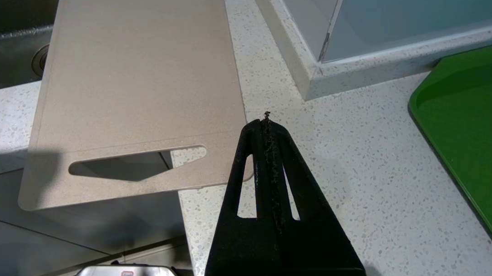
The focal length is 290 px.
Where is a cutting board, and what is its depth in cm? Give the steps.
Pixel: (140, 94)
Edge pixels: (39, 97), (236, 70)
Span in pixels = √((236 - 39)² + (97 - 70)²) = 199 px
Actual span ≈ 24.8 cm
Depth = focal length · actual span / span in pixels = 290 · 24.8 / 199 = 36.1 cm
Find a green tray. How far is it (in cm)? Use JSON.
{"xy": [468, 99], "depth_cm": 35.2}
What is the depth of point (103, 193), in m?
0.321
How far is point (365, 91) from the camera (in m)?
0.360
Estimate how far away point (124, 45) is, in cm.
39.8
